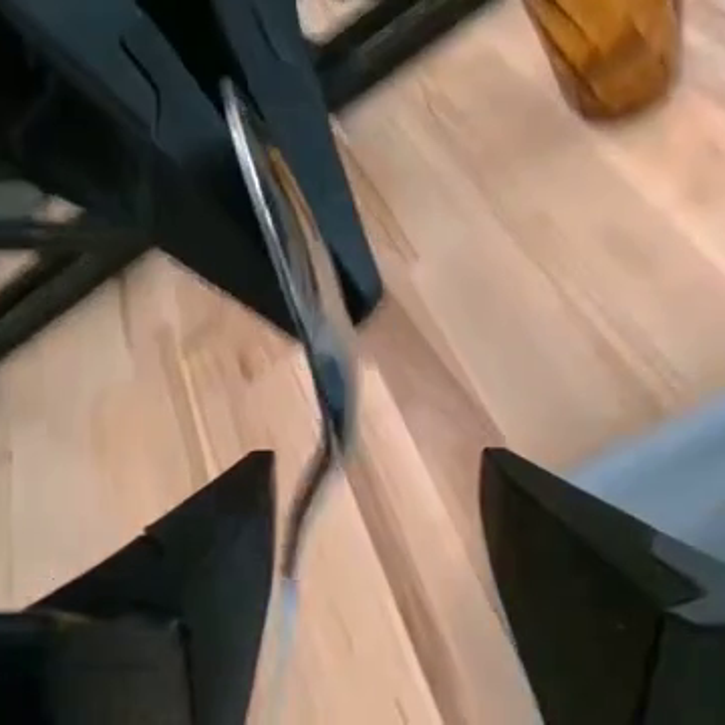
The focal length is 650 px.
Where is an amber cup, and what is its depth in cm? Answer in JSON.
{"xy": [609, 49], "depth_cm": 35.1}
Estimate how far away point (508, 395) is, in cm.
34.8
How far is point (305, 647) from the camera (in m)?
0.34
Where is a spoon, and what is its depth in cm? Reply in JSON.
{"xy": [297, 282], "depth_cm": 9.0}
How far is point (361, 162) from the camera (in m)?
0.48
